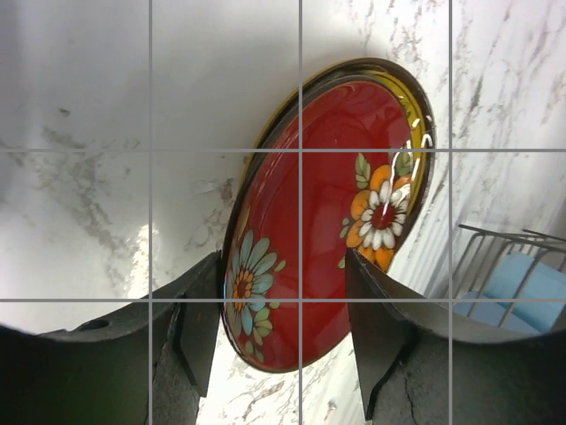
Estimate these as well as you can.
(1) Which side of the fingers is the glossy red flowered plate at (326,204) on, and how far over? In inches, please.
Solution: Right: 0.9 inches
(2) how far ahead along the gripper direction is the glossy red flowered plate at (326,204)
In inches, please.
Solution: 1.9 inches
